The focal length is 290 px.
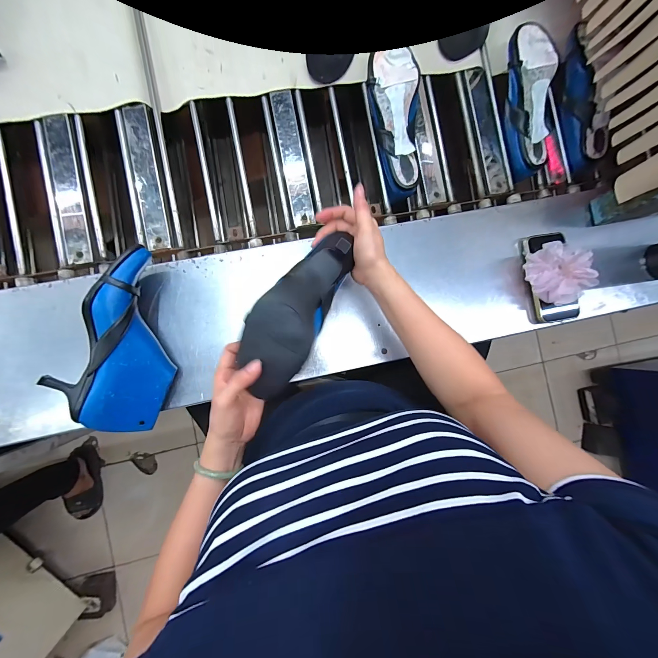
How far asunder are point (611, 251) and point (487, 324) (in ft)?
1.12

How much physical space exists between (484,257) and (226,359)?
50.4cm

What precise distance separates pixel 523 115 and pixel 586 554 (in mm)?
699

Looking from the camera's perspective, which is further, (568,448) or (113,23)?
(113,23)

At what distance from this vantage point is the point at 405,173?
53.7cm

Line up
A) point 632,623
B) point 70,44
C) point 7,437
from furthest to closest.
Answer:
1. point 70,44
2. point 7,437
3. point 632,623

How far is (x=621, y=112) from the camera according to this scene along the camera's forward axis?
47.9 cm

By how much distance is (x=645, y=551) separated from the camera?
0.538 ft

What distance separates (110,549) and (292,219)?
1474mm

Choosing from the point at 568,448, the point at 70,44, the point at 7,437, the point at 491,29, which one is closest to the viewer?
the point at 568,448

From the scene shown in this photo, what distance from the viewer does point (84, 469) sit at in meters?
1.10

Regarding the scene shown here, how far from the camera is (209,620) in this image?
0.18m

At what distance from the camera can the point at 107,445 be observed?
116.4 cm

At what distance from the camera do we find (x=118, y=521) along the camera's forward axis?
3.806 ft

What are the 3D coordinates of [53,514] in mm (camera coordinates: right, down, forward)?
(-1042, 701, 1090)

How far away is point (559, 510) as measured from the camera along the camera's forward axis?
0.19 metres

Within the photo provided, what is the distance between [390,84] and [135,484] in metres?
1.54

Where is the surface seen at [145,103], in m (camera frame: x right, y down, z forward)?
(-0.339, -0.416, 0.531)

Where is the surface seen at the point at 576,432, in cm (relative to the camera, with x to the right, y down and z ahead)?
(117.9, 49.2, 137.5)

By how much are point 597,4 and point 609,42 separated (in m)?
0.07

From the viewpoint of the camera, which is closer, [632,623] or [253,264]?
[632,623]

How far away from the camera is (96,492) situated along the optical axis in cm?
112.8
